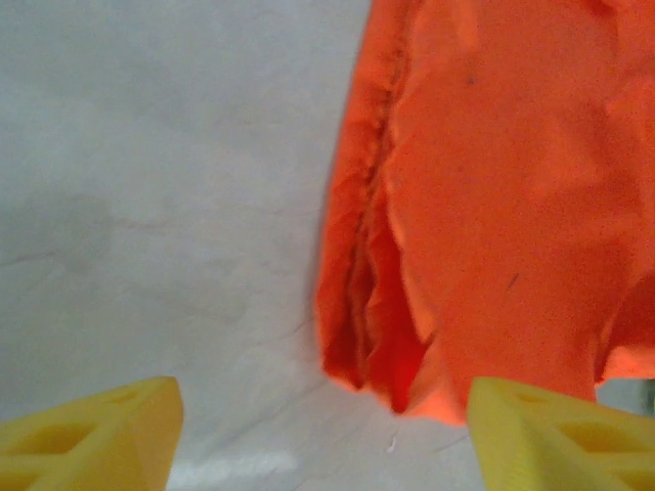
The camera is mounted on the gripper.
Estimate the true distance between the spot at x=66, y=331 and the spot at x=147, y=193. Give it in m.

0.048 meters

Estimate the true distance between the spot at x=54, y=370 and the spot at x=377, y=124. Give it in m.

0.147 meters

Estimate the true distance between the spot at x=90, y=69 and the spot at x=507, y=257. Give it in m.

0.212 meters

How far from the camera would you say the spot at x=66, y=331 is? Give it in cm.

11.7 centimeters

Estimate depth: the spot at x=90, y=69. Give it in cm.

11.8 centimeters

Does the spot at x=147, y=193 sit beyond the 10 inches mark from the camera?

no

